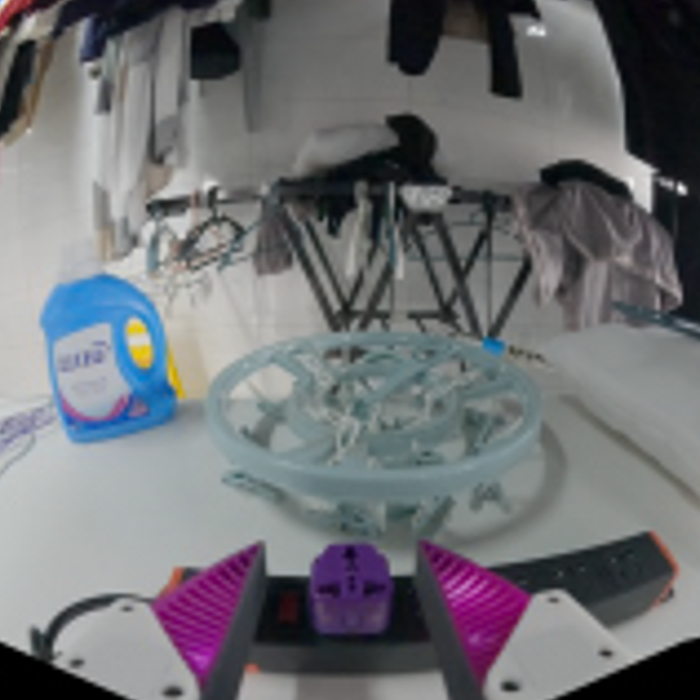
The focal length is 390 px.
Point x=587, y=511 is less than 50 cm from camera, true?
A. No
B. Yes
B. Yes
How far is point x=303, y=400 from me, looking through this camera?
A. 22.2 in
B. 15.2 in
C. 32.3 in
B. 15.2 in
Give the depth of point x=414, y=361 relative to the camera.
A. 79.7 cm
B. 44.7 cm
B. 44.7 cm
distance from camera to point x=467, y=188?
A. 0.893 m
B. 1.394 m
B. 1.394 m
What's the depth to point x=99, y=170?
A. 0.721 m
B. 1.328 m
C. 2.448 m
A. 0.721 m
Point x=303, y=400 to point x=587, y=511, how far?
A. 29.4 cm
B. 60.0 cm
A. 29.4 cm
